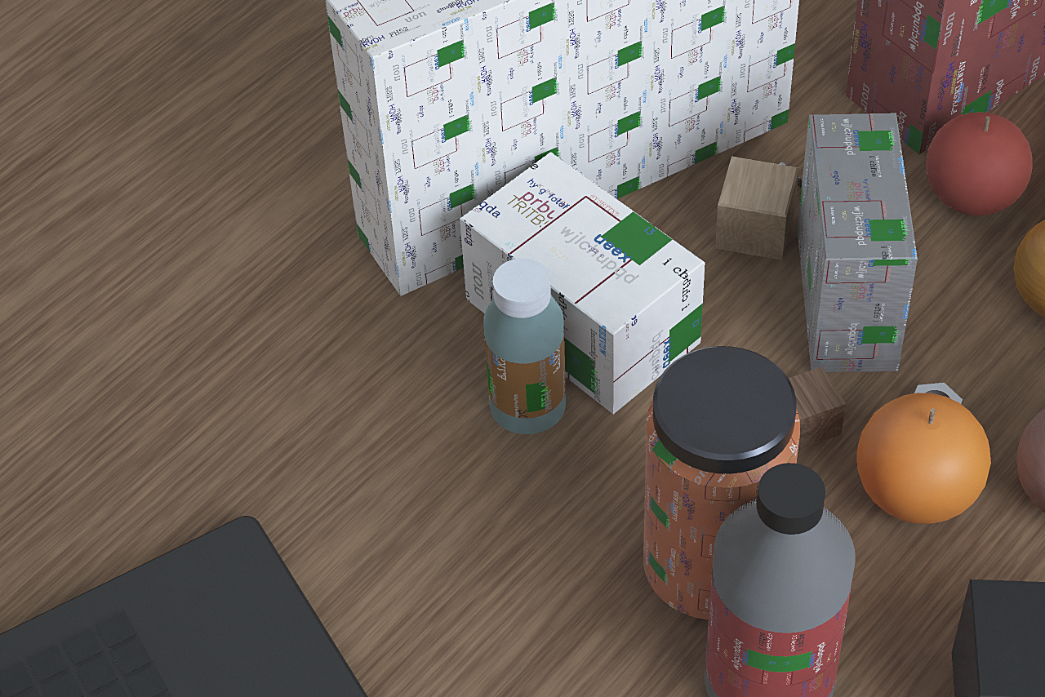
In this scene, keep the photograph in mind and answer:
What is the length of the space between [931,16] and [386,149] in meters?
0.328

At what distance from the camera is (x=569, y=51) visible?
1.172 meters

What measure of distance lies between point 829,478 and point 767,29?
0.901 ft

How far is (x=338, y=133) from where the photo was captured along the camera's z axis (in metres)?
1.332

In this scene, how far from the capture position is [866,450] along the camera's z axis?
1112 mm

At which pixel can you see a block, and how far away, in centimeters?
(817, 406), 115.3 centimeters

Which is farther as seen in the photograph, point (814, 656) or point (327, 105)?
point (327, 105)

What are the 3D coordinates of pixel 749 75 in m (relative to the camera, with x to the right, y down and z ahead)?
(0.135, -0.163, 1.271)

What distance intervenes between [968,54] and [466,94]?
31.7 centimetres

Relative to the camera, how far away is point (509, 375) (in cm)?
114.3

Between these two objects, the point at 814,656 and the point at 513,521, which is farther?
the point at 513,521

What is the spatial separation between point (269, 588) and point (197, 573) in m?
0.040

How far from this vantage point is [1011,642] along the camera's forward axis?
1009 millimetres

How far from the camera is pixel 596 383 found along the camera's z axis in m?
1.181

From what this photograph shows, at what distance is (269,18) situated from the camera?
1.400 metres

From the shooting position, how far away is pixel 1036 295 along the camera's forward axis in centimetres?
119.3

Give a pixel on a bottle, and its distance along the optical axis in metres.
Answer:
(779,592), 0.966 metres

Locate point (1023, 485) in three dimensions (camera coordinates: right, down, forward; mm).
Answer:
(263, 72, 1118)

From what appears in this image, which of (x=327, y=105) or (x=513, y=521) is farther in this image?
(x=327, y=105)
